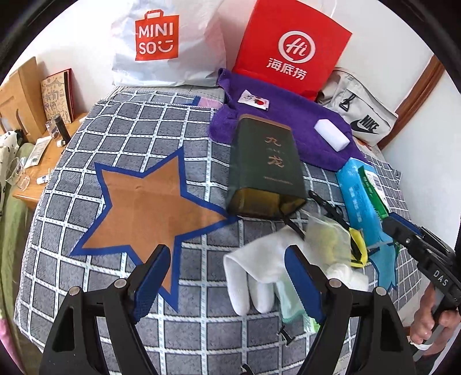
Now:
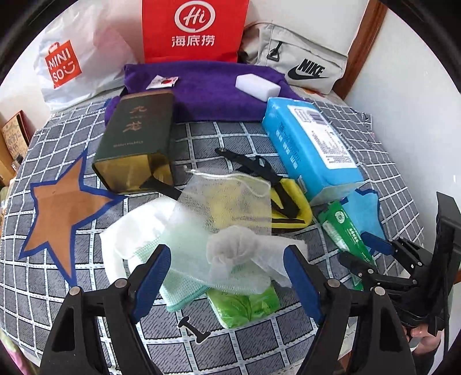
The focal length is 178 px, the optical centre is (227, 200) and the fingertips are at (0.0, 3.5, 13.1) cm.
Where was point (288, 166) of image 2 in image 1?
[352, 217]
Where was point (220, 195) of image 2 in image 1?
[328, 239]
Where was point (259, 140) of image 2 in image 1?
[334, 189]
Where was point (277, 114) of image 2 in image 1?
[356, 176]
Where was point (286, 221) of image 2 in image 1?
[355, 261]
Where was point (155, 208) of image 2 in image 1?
[283, 240]
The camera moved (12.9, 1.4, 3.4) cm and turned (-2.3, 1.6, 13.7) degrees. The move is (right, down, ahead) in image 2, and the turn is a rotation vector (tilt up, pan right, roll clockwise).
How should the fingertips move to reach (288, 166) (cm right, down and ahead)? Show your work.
In image 1: (352, 217)
Lens distortion: too large to triangulate
Estimated depth: about 22.3 cm
Right of the camera: about 8.1 cm
Down from the camera: about -4.5 cm
Offset = (right, down, depth) - fingertips = (8.1, -4.5, 22.3) - (0.0, 3.5, 13.1) = (8.1, -8.0, 9.2) cm
Would the fingertips close on that exact spot? no
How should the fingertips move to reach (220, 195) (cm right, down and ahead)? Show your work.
In image 1: (328, 239)
Lens distortion: too large to triangulate
Estimated depth: about 15.5 cm
Right of the camera = (x - centre x) * depth / focal length = (220 - 227) * 15.5 / 178 = -0.6 cm
Down from the camera = (y - centre y) * depth / focal length = (195 - 200) * 15.5 / 178 = -0.4 cm
Offset = (right, down, depth) - fingertips = (-0.6, -0.4, 15.5) - (0.0, 3.5, 13.1) = (-0.6, -3.9, 2.4) cm
Would the fingertips close on that exact spot? no
